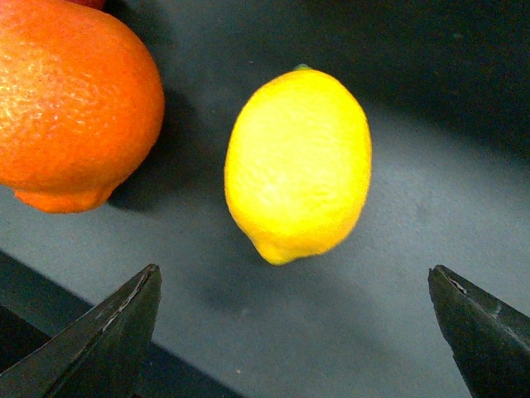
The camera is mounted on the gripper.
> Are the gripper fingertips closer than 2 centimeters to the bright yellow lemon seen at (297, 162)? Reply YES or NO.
NO
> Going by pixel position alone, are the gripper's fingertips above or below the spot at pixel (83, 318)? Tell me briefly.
In the picture, the gripper's fingertips are above the spot at pixel (83, 318).
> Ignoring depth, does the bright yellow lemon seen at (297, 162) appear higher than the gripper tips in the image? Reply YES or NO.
YES.
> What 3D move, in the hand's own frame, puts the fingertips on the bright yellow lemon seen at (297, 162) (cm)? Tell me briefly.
You'd move 0.3 centimeters right, 2.7 centimeters up and 2.6 centimeters forward.
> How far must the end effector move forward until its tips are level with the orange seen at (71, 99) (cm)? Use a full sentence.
The remaining forward travel before the fingers are even with the orange seen at (71, 99) is 4.0 centimeters.
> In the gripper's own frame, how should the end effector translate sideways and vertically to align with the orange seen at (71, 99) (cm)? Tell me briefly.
Move 7.5 centimeters left and 4.4 centimeters up.
